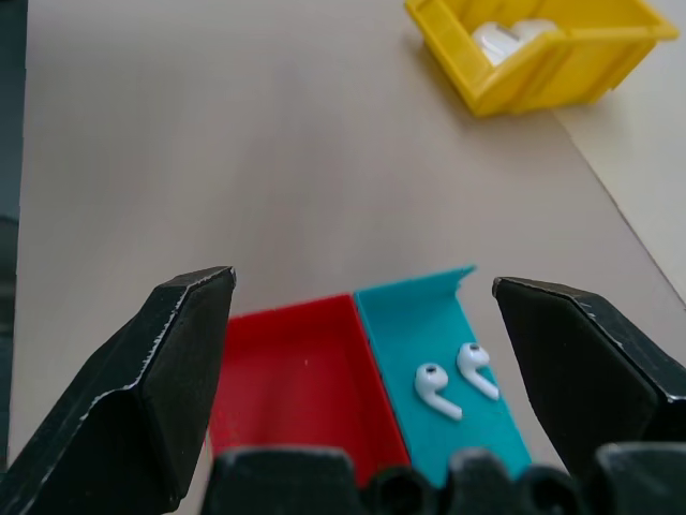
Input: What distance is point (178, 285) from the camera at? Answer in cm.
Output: 7.8 cm
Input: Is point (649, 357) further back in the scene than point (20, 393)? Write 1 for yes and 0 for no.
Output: 0
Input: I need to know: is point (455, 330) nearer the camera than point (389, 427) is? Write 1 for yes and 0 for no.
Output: 0
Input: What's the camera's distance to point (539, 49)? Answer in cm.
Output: 26.8 cm
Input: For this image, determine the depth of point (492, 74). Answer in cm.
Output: 28.4 cm
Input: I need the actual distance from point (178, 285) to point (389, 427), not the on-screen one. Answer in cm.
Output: 12.6 cm
